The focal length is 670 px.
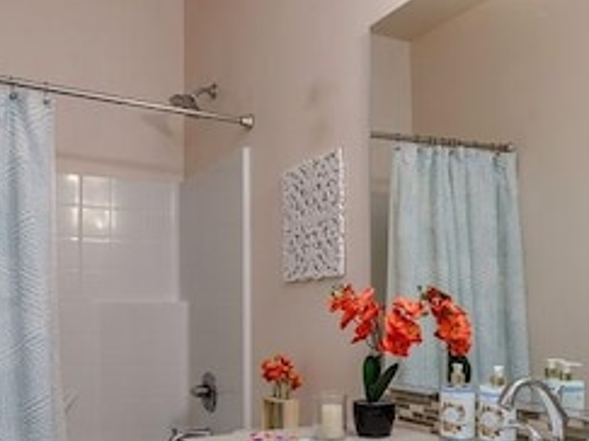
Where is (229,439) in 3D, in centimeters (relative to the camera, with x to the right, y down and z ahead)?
(-16, 55, 161)

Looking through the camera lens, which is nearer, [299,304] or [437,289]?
[437,289]

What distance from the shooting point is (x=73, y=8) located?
3.23m

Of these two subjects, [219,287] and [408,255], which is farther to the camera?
[219,287]

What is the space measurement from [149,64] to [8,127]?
1125 millimetres

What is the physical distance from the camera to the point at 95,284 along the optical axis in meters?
3.12

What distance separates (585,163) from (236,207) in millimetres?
1563

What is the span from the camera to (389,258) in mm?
1775

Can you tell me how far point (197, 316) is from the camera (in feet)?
10.1

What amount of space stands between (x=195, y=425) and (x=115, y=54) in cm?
179

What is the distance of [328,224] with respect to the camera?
202 centimetres

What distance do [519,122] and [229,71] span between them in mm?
1645

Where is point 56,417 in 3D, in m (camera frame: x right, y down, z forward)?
(-0.81, 0.68, 2.23)

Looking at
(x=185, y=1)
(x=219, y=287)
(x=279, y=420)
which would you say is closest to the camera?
(x=279, y=420)

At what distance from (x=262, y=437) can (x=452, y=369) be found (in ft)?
1.59

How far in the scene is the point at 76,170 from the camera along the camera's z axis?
10.3 ft

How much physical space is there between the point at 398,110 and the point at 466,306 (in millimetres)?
561

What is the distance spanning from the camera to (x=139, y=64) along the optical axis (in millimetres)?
3350

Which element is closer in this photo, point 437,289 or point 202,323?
point 437,289

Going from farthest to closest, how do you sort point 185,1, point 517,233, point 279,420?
point 185,1 → point 279,420 → point 517,233

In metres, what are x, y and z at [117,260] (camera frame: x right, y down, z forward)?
(-0.84, 0.20, 3.18)

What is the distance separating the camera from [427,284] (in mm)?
1667

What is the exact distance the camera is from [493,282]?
1514 mm
